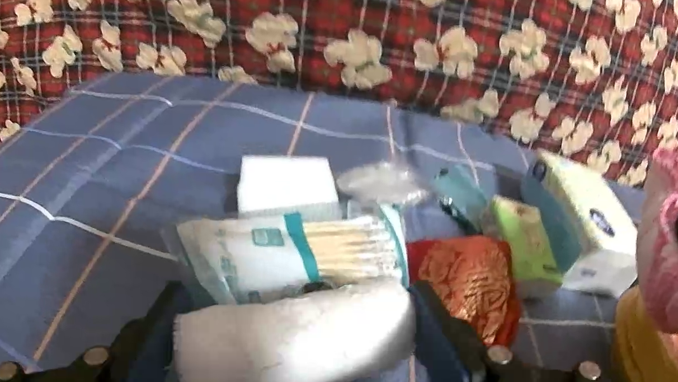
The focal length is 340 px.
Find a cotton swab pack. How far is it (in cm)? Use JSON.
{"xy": [302, 256], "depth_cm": 15.0}
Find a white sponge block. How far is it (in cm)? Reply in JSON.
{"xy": [286, 181], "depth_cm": 20.2}
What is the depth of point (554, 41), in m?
0.290
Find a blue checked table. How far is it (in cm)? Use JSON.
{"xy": [28, 262], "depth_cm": 15.6}
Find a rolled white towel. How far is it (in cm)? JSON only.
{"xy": [291, 343], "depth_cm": 9.3}
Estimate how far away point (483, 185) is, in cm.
29.3
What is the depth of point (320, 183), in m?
0.206
